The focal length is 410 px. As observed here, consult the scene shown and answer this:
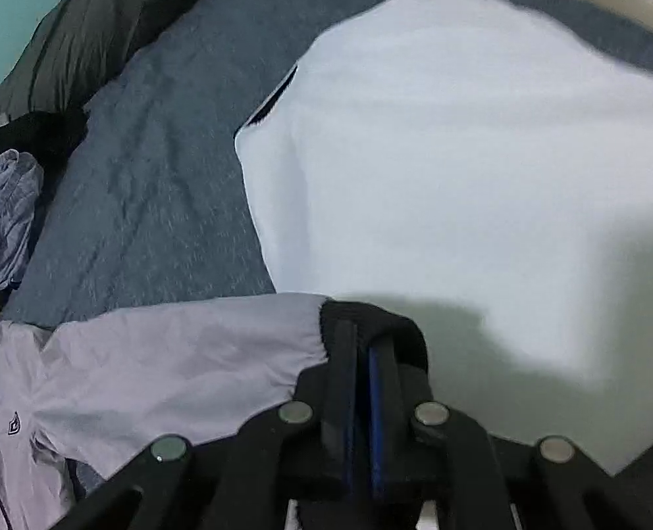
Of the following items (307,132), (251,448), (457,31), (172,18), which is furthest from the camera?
(172,18)

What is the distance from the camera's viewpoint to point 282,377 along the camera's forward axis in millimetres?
232

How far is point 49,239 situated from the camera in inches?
24.67

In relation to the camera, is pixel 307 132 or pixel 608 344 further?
pixel 307 132

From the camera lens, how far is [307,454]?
8.0cm

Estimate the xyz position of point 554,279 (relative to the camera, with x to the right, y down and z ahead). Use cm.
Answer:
(9.6, 0.8, 15.1)

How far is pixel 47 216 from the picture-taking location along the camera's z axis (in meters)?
0.68

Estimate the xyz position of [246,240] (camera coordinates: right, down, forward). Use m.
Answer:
(-0.073, -0.021, 0.363)

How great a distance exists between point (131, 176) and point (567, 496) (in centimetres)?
62.2

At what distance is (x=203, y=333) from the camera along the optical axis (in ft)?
0.87

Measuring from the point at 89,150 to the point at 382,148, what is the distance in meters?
0.71

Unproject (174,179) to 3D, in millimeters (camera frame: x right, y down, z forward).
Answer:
(-195, -105, 479)

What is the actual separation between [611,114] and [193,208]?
0.41 meters

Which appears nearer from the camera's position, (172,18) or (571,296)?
(571,296)

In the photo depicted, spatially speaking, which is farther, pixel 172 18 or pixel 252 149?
pixel 172 18

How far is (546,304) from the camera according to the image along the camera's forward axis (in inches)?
5.95

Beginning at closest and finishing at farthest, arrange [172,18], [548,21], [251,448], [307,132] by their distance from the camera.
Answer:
[251,448] → [548,21] → [307,132] → [172,18]

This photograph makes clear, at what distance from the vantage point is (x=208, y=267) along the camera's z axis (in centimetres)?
37.8

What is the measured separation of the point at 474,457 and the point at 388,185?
0.562 feet

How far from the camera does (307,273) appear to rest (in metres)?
0.25

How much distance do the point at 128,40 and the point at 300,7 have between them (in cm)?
50.9

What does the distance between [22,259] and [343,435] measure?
0.82 meters

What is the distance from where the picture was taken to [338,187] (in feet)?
0.81
